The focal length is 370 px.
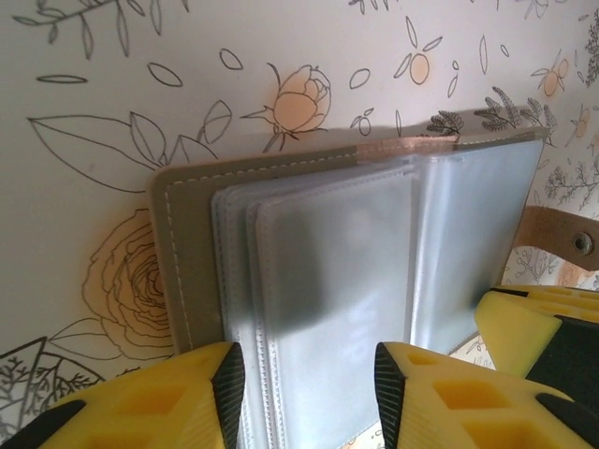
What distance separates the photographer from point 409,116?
0.396 feet

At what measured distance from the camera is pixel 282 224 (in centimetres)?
8.6

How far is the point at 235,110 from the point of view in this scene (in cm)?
8.8

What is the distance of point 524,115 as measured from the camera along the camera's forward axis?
0.159 meters

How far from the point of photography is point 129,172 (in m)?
0.079

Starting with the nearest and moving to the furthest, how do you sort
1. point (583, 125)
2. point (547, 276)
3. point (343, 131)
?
point (343, 131), point (583, 125), point (547, 276)

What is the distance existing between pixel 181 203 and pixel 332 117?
0.162 feet

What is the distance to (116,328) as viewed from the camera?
0.086 meters

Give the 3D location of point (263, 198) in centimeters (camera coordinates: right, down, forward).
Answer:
(-0.9, -0.6, 8.6)

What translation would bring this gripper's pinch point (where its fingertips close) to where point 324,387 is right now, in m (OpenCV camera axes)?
(0.005, 0.015, 0.017)

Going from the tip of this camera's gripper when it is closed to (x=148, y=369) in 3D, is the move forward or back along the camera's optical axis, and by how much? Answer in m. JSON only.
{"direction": "back", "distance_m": 0.019}

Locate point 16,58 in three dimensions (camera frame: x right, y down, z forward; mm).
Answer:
(-51, -29, 64)

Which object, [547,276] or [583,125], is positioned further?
[547,276]

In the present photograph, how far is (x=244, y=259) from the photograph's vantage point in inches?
3.51

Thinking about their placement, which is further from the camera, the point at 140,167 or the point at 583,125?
the point at 583,125

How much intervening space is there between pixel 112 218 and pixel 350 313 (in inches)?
2.69

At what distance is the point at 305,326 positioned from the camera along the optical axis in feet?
0.323

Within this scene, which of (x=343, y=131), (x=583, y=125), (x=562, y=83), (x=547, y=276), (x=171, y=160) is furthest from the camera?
(x=547, y=276)

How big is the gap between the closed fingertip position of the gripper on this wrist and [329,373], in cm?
2.0

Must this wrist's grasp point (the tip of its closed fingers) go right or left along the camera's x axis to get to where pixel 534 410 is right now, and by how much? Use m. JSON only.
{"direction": "right", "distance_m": 0.036}

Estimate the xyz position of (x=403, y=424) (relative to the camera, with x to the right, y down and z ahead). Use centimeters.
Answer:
(2.0, 3.9, 7.0)

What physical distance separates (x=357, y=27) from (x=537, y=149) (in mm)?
116

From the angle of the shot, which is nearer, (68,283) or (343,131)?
(68,283)

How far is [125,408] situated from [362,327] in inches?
2.77

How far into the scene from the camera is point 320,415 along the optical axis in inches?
4.45

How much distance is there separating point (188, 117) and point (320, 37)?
4.1 cm
